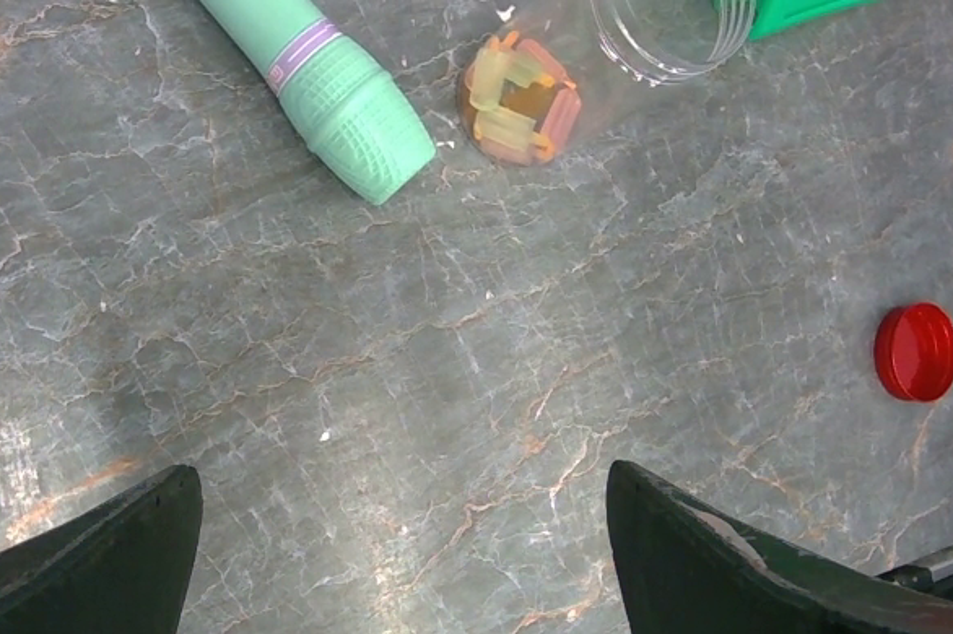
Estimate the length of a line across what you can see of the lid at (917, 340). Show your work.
Physical span ≈ 6.2 cm
Endpoints: (917, 304), (917, 400)
Span in the image = 400 - 304 = 96 px
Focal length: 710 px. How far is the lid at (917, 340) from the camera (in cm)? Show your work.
Depth = focal length * physical span / span in the image = 710 * 6.2 / 96 = 45.9 cm
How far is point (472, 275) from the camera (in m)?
0.342
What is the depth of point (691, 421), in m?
0.392
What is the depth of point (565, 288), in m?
0.361
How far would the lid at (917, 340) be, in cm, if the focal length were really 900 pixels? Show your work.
Depth = focal length * physical span / span in the image = 900 * 6.2 / 96 = 58.1 cm
